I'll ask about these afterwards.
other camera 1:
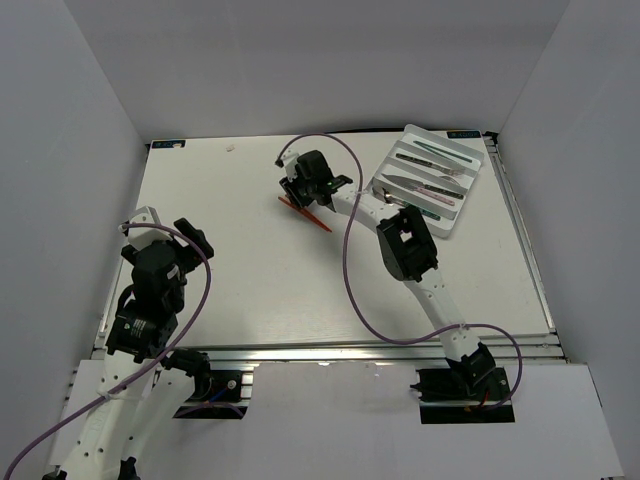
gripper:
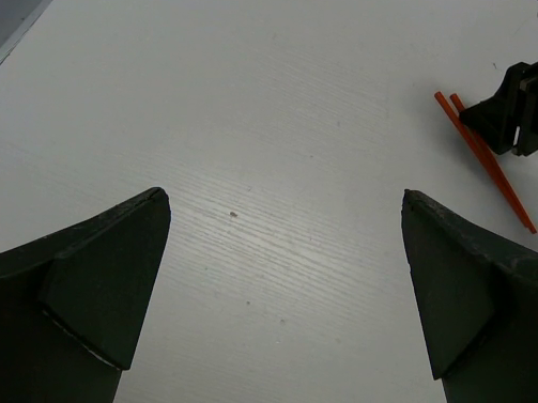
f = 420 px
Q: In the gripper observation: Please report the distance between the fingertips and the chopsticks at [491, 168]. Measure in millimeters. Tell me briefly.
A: The distance from the fingertips to the chopsticks at [491, 168] is 411 mm.
